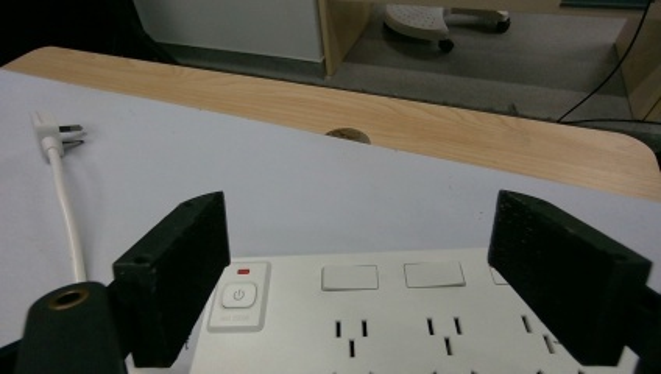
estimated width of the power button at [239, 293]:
0.018 m
